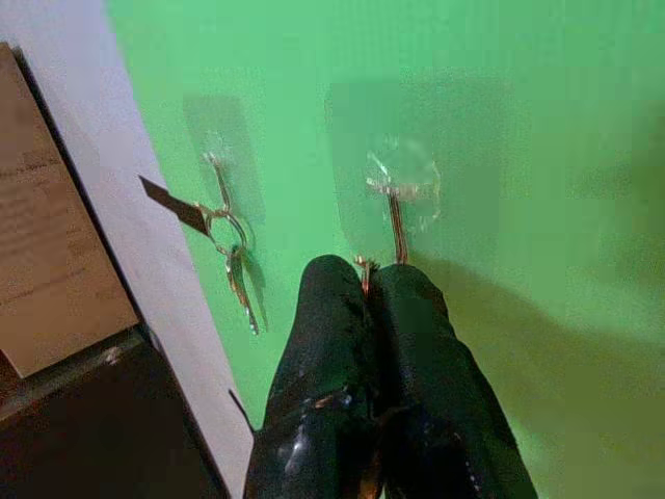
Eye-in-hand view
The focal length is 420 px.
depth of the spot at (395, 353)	7.1 centimeters
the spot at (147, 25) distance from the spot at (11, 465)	59.6 centimeters
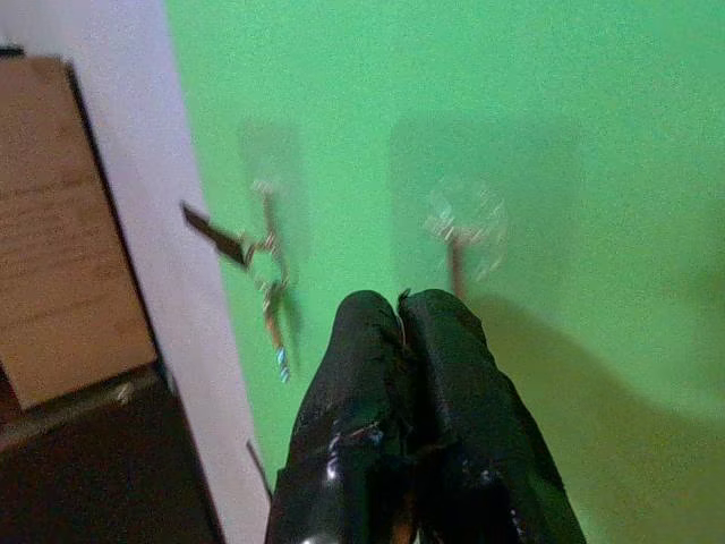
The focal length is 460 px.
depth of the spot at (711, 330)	7.7 centimeters
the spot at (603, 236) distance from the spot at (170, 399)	62.6 centimeters
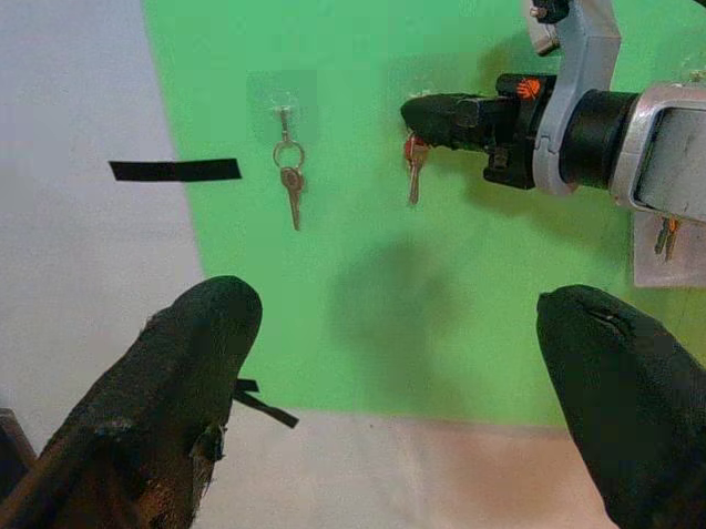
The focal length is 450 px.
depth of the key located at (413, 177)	33.8 centimeters
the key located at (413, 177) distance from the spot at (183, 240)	20.3 centimeters
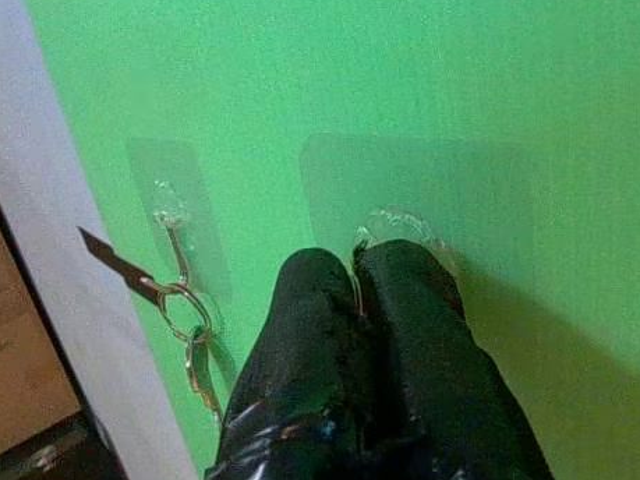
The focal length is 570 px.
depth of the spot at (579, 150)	7.5 centimeters
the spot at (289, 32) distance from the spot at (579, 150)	6.1 centimeters
